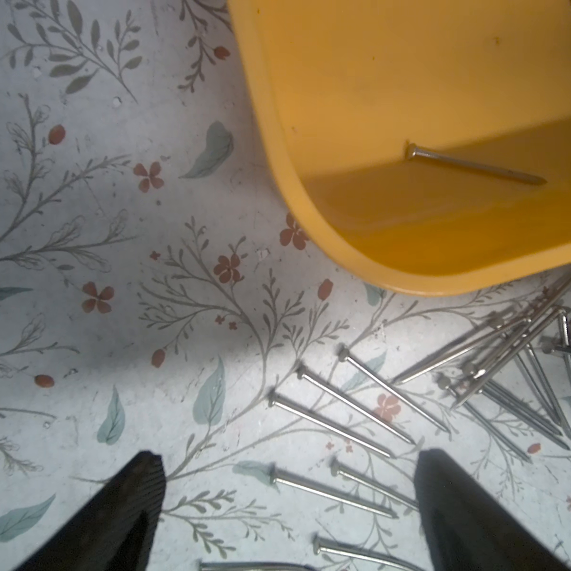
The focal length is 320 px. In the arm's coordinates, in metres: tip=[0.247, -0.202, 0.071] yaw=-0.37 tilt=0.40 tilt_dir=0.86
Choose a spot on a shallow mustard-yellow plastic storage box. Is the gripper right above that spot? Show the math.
Shallow mustard-yellow plastic storage box: pixel (462, 78)
Spot straight below the gripper: (268, 385)
Error right in the image ~ 0.089 m
Error up in the image ~ 0.134 m
Image right, in the arm's axes = (cos(yaw), sin(yaw)) = (cos(-0.37), sin(-0.37)) = (0.932, -0.362)
Image up, in the arm's axes = (-sin(yaw), cos(yaw)) = (0.362, 0.932)
Move = error right * image right + error up * image up = 0.089 * (0.932, -0.362) + 0.134 * (0.362, 0.932) = (0.131, 0.093) m
Target = tip + move = (0.247, -0.202) + (0.131, 0.093) = (0.378, -0.109) m
Distance to move = sqrt(0.131**2 + 0.093**2) = 0.161 m
Lined up (within 0.02 m)? 0.161 >= 0.02, so no
